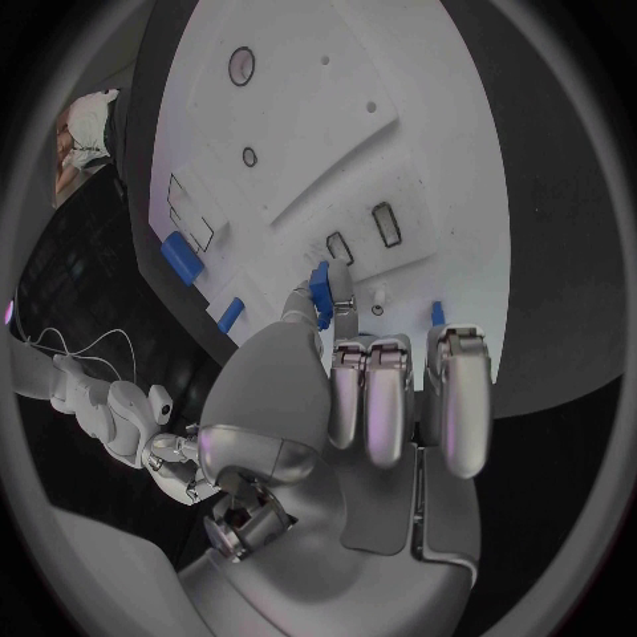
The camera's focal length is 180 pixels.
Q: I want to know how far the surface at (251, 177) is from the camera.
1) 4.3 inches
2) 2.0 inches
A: 1) 4.3 inches
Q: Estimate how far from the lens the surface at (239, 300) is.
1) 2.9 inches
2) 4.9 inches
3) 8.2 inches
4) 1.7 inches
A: 3) 8.2 inches
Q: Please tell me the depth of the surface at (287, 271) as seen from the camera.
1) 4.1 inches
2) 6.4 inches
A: 2) 6.4 inches
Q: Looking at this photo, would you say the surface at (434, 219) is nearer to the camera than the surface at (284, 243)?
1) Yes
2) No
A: 1) Yes
